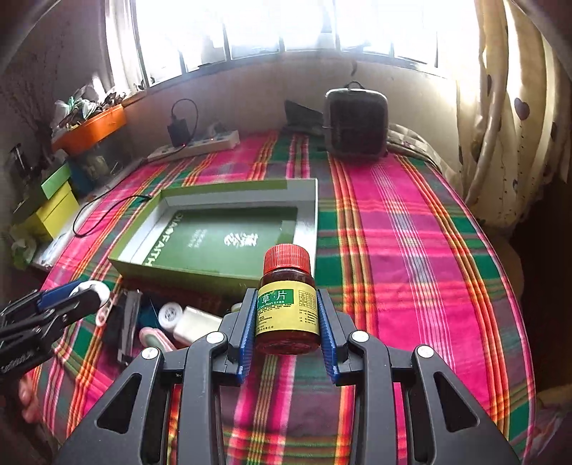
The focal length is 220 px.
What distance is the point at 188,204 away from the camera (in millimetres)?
314

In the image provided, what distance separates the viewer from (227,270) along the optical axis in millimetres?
222

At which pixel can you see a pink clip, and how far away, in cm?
[155,338], 13.7 cm

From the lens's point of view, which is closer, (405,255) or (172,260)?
(405,255)

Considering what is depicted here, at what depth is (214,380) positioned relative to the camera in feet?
0.198

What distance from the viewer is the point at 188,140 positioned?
0.504 meters

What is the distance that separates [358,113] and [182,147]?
412mm

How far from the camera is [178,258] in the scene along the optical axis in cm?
24.0

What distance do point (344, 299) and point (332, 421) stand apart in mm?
106

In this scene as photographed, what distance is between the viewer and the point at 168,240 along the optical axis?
0.265 metres

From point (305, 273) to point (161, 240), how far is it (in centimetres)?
23.5

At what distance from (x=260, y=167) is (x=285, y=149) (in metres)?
0.097

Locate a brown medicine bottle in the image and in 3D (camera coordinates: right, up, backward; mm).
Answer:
(287, 312), at (1, -32, -95)

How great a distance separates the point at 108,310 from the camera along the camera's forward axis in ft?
0.577

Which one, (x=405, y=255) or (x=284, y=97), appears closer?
(x=405, y=255)

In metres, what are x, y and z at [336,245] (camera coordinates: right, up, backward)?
(0.056, -0.006, -0.233)

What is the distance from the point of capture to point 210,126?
49.1cm

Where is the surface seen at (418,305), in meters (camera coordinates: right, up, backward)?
(0.123, -0.060, -0.170)

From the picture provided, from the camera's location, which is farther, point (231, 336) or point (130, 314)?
point (130, 314)
